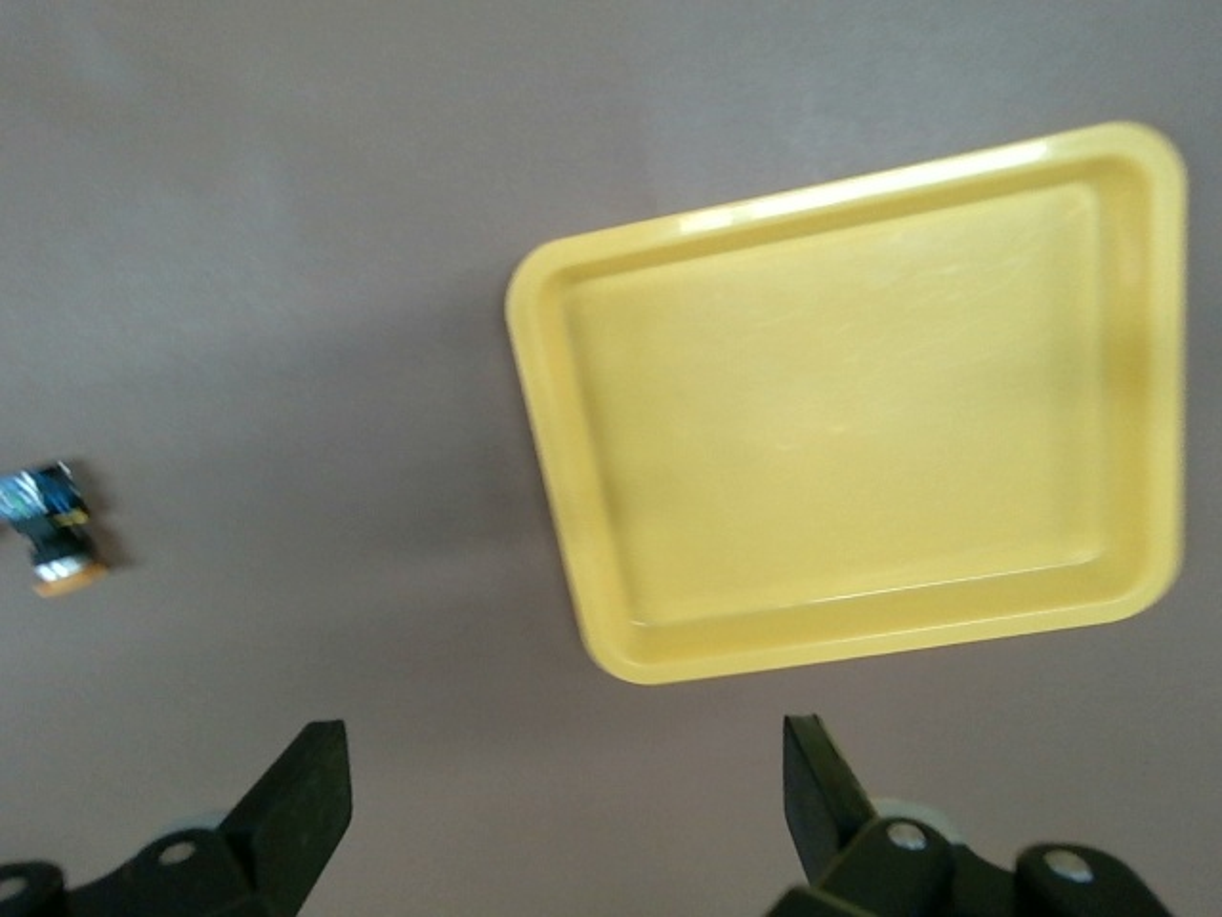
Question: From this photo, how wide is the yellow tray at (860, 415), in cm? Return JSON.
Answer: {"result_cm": 33}

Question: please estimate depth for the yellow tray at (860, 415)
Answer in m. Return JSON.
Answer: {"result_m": 0.42}

